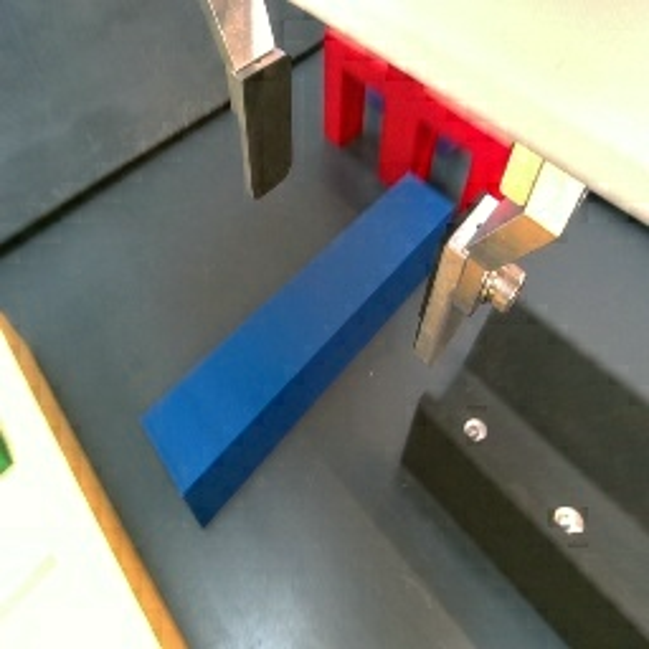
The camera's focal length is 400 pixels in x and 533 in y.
Camera distance of the bar at (300, 338)? Give it in mm. Answer: 202
Camera distance of the point at (107, 262)? Give it in mm. Answer: 278
Distance between the point at (216, 531) and the bar at (300, 338) please
Give it in mm. Answer: 82
What's the range from the camera to the point at (39, 234)? Give it in mm. Answer: 291
Now find how far the point at (574, 389) is from the point at (107, 262). Give it in mm. Answer: 294
What depth does the camera see the point at (574, 389) at? Give it in mm. Answer: 198
Estimate the real-world distance between the point at (313, 508) and the point at (564, 477). Give it in mm. Answer: 127
Let me check the distance from the point at (302, 439) to the point at (39, 234). Give it in mm. Answer: 233
